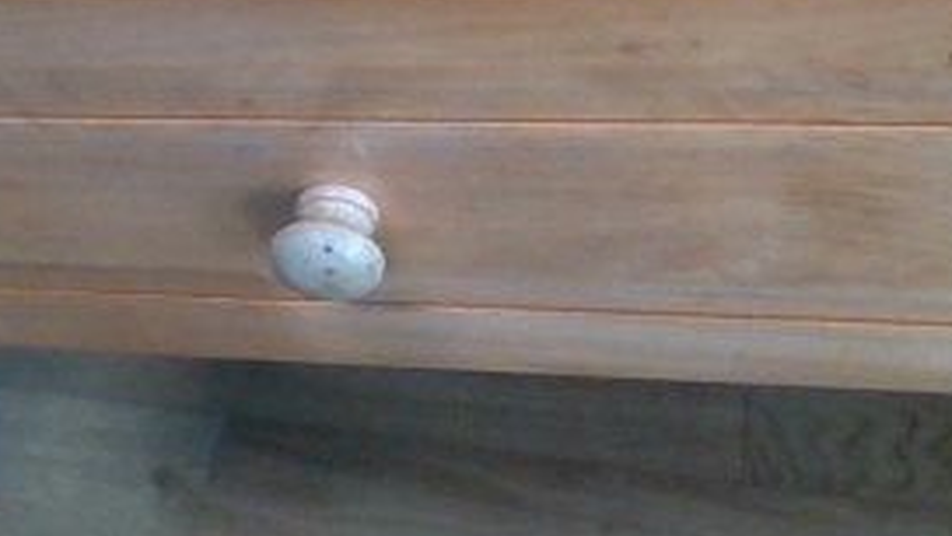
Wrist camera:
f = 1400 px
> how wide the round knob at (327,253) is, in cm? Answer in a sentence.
The width of the round knob at (327,253) is 2.1 cm.
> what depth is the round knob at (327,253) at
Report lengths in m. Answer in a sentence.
The round knob at (327,253) sits 0.291 m from the camera.
